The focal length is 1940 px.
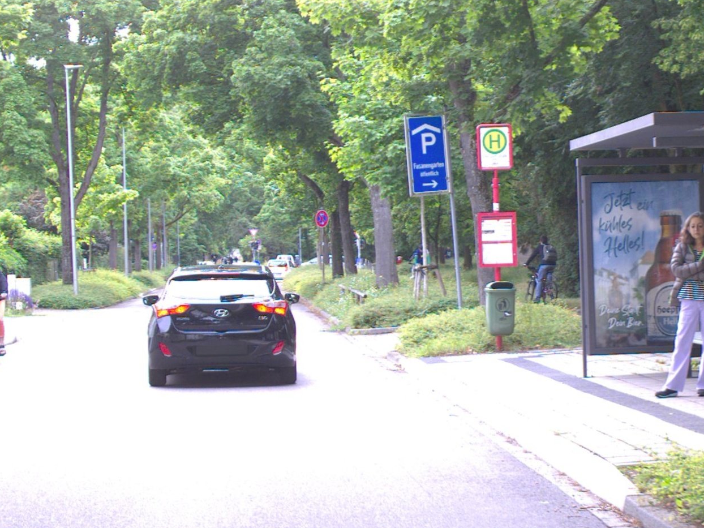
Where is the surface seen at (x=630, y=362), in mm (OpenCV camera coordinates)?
(3210, 1123, 22225)

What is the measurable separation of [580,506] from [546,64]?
17664mm

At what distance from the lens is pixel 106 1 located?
67.9 meters

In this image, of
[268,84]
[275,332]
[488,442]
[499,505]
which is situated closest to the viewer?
[499,505]

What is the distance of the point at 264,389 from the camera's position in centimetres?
2232

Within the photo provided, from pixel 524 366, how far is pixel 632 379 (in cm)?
305

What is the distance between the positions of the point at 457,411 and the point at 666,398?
250cm

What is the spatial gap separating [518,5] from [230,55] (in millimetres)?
25078

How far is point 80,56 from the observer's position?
6867cm

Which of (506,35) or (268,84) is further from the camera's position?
(268,84)

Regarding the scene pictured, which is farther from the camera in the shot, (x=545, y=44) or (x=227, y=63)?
(x=227, y=63)

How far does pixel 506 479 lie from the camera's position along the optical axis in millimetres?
12954

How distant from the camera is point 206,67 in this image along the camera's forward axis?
2020 inches

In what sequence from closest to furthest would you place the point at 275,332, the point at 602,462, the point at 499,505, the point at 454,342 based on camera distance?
the point at 499,505 < the point at 602,462 < the point at 275,332 < the point at 454,342

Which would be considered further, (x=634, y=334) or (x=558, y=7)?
(x=558, y=7)

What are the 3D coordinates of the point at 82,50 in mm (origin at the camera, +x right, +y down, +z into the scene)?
(-9468, -7475, 68657)

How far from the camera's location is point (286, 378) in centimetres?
2430

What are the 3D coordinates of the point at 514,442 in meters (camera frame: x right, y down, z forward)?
(1.30, 1.42, 15.49)

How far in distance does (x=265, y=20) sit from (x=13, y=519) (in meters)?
41.2

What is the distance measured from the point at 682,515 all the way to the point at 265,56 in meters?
39.1

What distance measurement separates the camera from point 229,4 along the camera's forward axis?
51.5 m

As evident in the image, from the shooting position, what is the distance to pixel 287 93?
48.4 m

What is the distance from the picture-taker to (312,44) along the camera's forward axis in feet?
160
